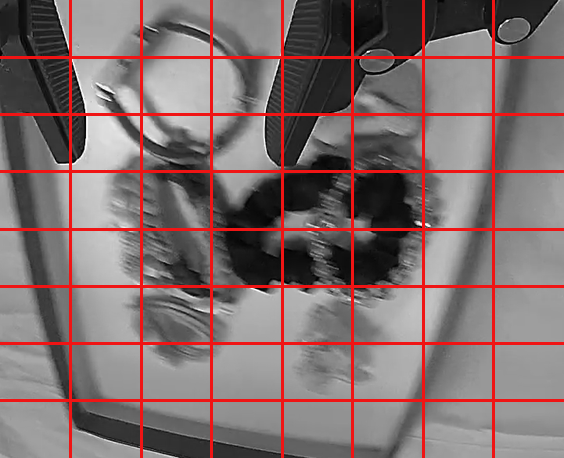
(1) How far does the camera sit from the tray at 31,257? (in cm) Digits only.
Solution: 22
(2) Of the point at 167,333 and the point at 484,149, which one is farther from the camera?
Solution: point at 167,333
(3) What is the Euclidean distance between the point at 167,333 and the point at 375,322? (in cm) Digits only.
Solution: 11
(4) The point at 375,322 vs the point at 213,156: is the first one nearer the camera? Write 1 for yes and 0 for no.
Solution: 0
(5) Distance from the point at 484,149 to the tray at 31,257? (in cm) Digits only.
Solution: 22
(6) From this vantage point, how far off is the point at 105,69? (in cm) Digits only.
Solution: 20
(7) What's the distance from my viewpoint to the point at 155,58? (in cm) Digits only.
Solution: 20
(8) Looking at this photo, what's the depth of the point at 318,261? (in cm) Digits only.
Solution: 21
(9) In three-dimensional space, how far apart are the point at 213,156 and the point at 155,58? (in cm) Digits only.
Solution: 5
